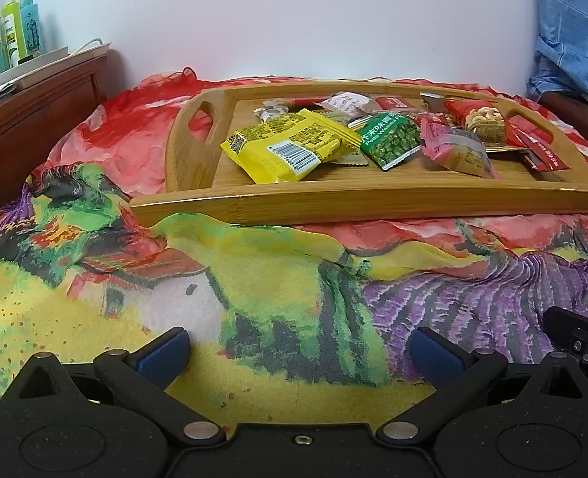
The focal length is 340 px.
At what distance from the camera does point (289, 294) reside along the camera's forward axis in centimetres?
16.3

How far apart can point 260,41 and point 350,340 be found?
63.4 centimetres

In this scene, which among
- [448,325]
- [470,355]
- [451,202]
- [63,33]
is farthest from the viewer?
[63,33]

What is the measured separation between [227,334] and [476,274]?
128mm

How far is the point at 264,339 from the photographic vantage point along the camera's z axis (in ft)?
0.488

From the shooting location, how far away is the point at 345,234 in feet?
0.638

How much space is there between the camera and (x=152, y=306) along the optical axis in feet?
0.531

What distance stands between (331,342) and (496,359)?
0.255 feet

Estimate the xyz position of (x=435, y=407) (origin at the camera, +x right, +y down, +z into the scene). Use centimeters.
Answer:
(3.1, 3.8, 6.4)

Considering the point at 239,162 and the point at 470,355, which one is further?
the point at 239,162

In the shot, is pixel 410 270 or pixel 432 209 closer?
pixel 410 270

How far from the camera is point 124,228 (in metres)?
0.206

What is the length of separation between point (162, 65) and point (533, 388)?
76.1 centimetres

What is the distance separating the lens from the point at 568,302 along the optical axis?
149 mm

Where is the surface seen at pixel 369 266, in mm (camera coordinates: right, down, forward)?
(37, 13, 165)

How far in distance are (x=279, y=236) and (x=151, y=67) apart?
2.123ft

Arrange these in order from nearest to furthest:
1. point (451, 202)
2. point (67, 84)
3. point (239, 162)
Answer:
point (451, 202) < point (239, 162) < point (67, 84)

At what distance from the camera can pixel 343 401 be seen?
0.126 metres

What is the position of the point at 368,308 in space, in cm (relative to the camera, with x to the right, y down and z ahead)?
(3.7, 3.4, 16.2)

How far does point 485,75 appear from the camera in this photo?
615mm

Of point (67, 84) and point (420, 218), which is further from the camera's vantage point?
point (67, 84)

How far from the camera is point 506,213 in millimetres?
200

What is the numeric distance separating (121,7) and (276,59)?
361 mm
